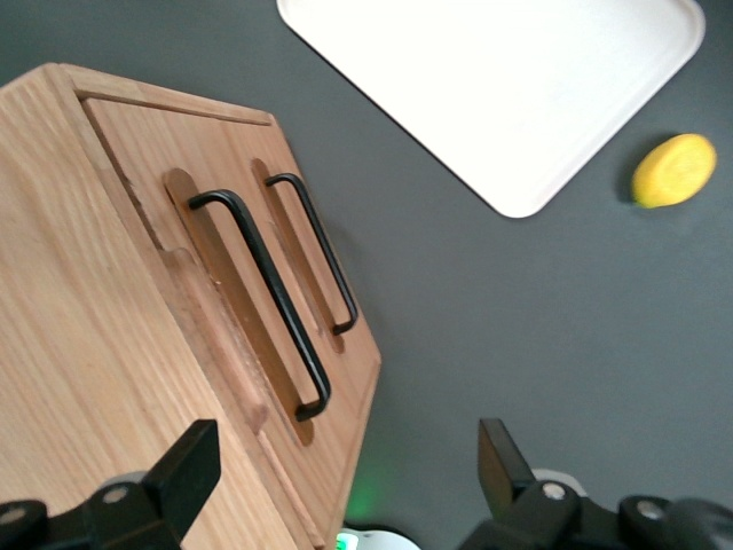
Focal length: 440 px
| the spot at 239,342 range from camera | 28.0 centimetres |
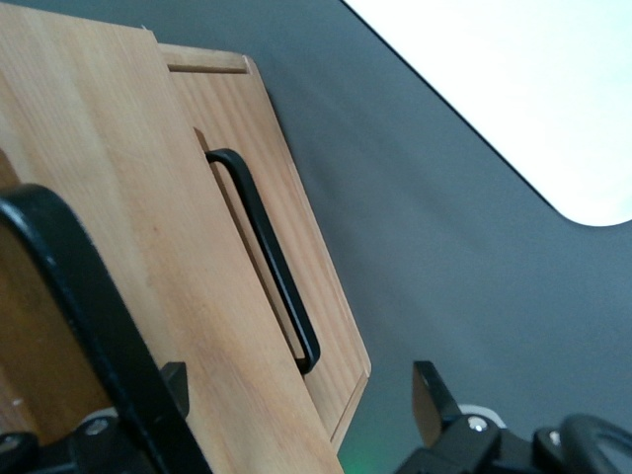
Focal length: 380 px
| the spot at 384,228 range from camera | 35.3 centimetres |
